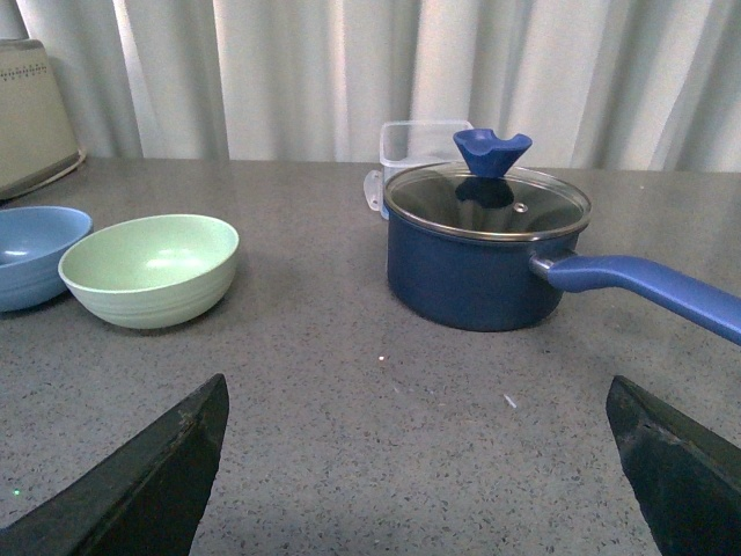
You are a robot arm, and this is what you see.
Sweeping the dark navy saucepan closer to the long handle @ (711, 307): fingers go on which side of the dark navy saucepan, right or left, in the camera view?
left
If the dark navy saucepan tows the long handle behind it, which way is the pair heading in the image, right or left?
left
